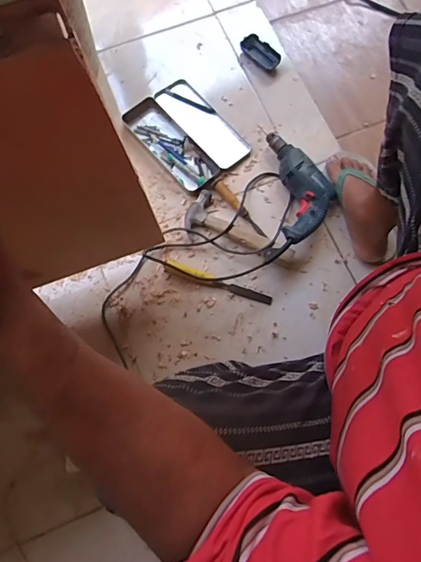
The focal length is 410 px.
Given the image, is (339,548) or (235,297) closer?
(339,548)

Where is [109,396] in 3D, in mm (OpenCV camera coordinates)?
(-73, 84, 300)

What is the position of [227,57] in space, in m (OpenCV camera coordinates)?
(0.044, -0.570, 1.057)

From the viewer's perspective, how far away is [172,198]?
3.150ft

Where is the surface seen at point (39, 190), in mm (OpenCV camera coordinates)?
(-299, -158, 723)

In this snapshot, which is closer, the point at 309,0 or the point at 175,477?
the point at 175,477

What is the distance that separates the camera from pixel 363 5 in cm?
115.0

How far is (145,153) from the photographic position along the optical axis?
97.2cm

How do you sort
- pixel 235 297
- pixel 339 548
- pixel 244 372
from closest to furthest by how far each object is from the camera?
1. pixel 339 548
2. pixel 244 372
3. pixel 235 297

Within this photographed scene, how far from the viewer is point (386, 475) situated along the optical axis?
26.9 cm

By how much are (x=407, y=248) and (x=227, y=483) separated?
15.16 inches

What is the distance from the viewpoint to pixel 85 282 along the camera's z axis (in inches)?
35.14

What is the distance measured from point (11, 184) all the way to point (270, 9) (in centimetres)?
92.6

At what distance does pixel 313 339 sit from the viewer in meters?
0.867

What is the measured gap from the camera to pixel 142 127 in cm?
98.8

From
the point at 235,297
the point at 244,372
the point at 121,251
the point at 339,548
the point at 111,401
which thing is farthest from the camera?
the point at 235,297

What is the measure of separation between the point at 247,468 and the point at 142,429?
0.326 feet

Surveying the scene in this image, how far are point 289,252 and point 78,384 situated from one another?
0.667 meters

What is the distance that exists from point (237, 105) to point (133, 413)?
890 mm

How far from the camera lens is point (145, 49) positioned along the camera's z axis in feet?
3.477

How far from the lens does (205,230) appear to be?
918 mm

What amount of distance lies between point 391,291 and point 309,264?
45.0 centimetres
